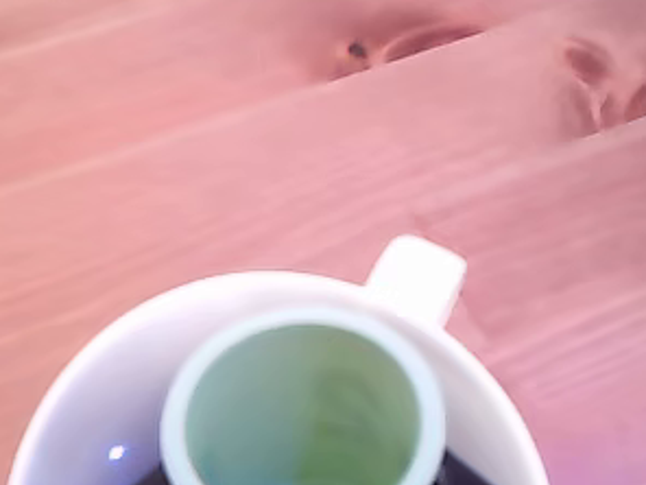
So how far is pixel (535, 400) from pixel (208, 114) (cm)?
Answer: 12.1
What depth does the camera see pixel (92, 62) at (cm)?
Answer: 29.3
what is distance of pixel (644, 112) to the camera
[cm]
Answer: 29.6
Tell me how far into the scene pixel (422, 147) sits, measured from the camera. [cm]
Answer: 28.4
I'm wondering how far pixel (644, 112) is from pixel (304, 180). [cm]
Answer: 10.3
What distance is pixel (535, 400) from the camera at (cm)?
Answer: 24.6
